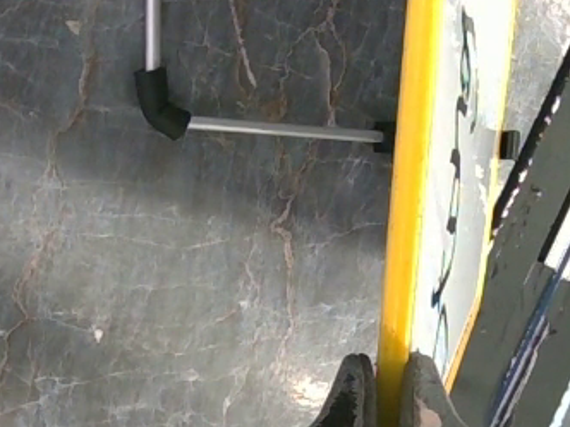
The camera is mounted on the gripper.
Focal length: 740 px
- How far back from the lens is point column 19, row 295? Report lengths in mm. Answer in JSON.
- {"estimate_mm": 264}
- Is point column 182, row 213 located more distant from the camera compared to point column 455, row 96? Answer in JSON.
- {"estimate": true}
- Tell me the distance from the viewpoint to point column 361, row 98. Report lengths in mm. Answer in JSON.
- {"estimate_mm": 315}
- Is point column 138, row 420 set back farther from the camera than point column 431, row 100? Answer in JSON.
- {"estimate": true}
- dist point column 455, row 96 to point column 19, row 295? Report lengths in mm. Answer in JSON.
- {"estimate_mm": 171}
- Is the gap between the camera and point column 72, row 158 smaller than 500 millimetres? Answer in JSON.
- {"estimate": true}
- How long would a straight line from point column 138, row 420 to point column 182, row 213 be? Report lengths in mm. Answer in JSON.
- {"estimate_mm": 83}
